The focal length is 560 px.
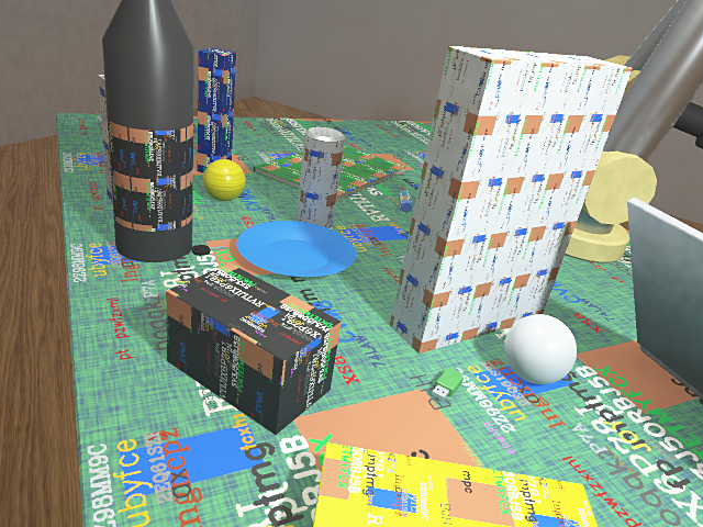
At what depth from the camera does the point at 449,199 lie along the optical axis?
49.0 cm

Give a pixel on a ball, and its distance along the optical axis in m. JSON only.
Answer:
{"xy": [224, 180], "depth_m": 0.784}

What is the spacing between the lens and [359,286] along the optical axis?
2.176 ft

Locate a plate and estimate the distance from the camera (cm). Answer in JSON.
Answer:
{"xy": [296, 248], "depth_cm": 71.5}

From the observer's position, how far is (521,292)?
606 millimetres

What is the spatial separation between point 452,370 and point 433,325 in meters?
0.05

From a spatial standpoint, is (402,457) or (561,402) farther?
(561,402)

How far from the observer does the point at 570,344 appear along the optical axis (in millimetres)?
516

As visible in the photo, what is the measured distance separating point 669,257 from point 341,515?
361 millimetres

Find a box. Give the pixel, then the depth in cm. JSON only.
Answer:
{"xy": [215, 105], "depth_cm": 85.2}

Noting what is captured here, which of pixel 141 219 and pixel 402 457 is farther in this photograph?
pixel 141 219

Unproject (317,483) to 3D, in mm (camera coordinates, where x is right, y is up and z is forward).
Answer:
(-24, -161, 407)

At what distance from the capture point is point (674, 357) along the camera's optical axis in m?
0.57

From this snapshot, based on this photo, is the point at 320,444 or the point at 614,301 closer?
the point at 320,444

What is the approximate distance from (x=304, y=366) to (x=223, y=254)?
290 mm

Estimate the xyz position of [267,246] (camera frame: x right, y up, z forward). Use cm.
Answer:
(-10.7, 2.2, 70.9)

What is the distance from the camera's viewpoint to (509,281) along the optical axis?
1.914ft

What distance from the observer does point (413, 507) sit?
0.36m

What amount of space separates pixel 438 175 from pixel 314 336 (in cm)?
18.3

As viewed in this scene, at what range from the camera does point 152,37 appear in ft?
1.75
